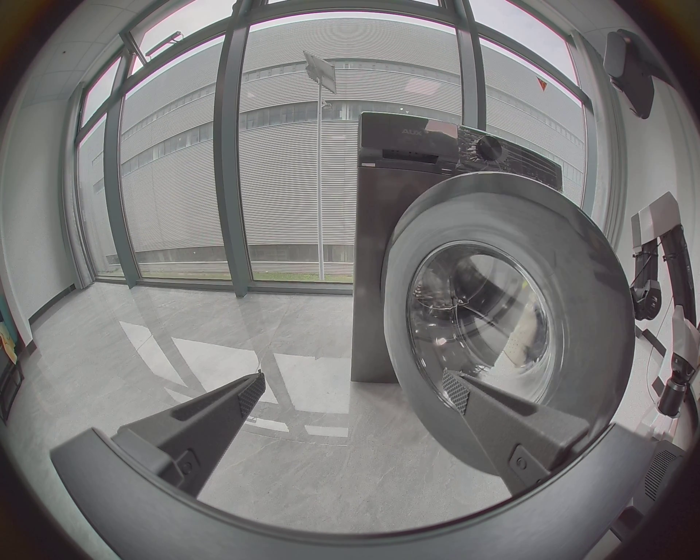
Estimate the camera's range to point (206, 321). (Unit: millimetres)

968

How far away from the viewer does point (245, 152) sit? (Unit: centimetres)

96.4

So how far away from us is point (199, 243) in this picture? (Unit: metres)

1.212

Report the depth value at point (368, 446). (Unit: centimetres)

46.2

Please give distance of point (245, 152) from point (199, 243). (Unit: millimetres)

765

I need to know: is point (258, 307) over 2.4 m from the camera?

nope

